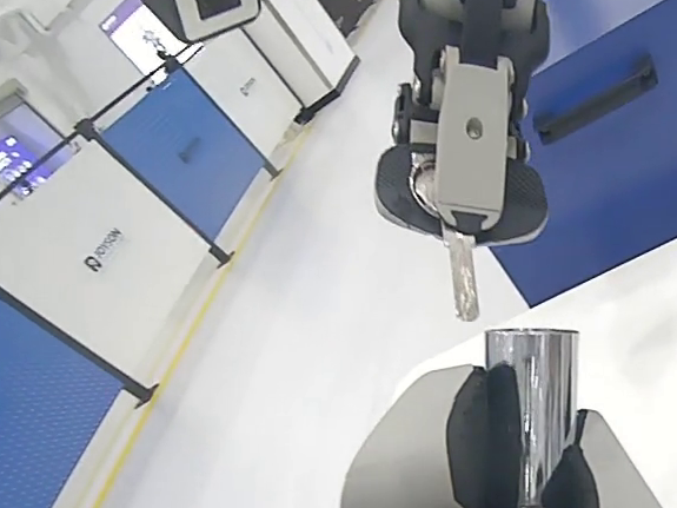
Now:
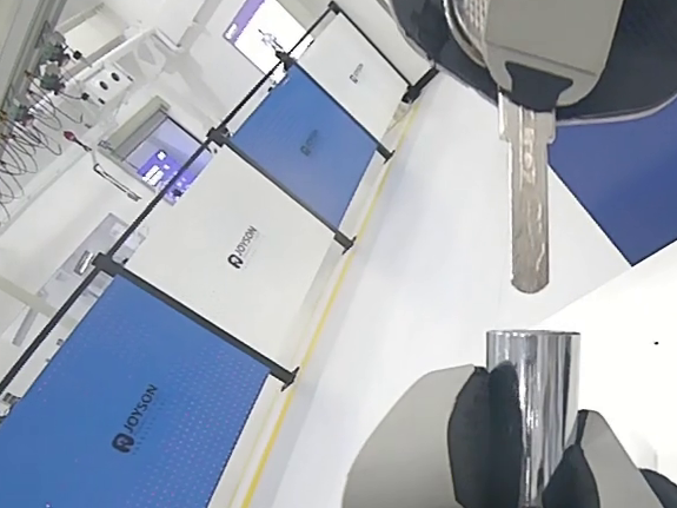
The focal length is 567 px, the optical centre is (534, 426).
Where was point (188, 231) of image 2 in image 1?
[40, 227]
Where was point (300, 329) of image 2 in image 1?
[163, 343]
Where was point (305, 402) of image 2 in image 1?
[163, 422]
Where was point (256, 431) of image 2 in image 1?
[101, 452]
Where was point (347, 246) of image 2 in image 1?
[223, 261]
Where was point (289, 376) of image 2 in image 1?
[145, 393]
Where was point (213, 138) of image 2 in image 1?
[81, 131]
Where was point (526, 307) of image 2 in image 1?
[416, 338]
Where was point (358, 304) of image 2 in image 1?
[232, 322]
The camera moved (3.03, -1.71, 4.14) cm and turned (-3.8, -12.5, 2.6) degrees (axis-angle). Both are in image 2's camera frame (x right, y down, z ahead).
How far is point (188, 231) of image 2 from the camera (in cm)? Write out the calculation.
Match in image 1: (40, 227)
Lens distortion: too large to triangulate
Estimated depth ≈ 339.0 cm
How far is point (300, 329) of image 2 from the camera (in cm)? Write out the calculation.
Match in image 1: (163, 343)
Lens distortion: too large to triangulate
Estimated depth ≈ 383.3 cm
